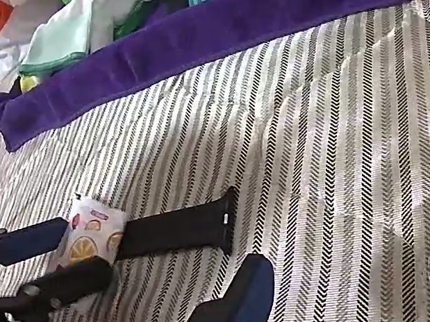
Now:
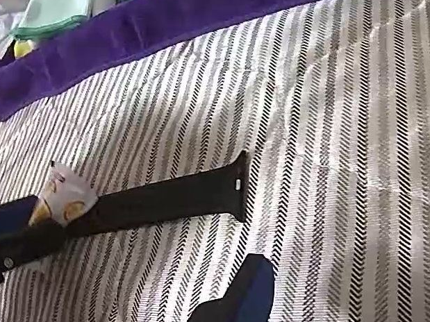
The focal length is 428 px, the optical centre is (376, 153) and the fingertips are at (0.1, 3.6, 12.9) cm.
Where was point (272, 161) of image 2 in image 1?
[250, 190]
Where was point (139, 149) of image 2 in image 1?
[135, 180]
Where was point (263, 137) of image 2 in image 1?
[243, 167]
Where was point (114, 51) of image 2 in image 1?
[111, 85]
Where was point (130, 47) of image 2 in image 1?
[126, 82]
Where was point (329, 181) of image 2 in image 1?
[300, 208]
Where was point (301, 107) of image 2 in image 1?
[277, 139]
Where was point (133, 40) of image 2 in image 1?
[128, 75]
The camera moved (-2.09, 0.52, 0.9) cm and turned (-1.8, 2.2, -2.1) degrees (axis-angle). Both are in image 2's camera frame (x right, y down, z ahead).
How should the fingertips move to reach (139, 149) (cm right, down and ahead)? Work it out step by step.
In image 1: (135, 180)
Lens distortion: too large to triangulate
Depth ~ 20.3 cm
Right of the camera ~ -12.6 cm
Down from the camera ~ -0.2 cm
Offset = (right, down, depth) - fingertips = (-12.6, -0.2, 20.3) - (0.1, 3.6, 12.9) = (-12.7, -3.8, 7.4) cm
Between the fingers? no
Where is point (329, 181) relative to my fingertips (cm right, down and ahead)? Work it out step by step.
In image 1: (300, 208)
Lens distortion: small
Without the rotation = (300, 208) rotated by (1.8, -2.2, 2.1) degrees = (281, 192)
Shift in x = 281 - 329 = -48 px
Pixels from centre = 281 - 376 = -95 px
Depth = (focal length * move right - pixels from centre * move ahead) / shift = (428 * (-2.09) - (-95) * 0.9) / (-48) = (-894.52 - (-85.5)) / (-48) = -809.02 / (-48) = 16.9 cm
Right of the camera = (x - centre x) * depth / focal length = (329 - 376) * 16.9 / 428 = -1.9 cm
Down from the camera = (y - centre y) * depth / focal length = (181 - 153) * 16.9 / 428 = 1.1 cm
Offset = (right, down, depth) - fingertips = (-1.9, 1.1, 16.9) - (0.1, 3.6, 12.9) = (-2.0, -2.5, 4.0) cm
Between the fingers? no
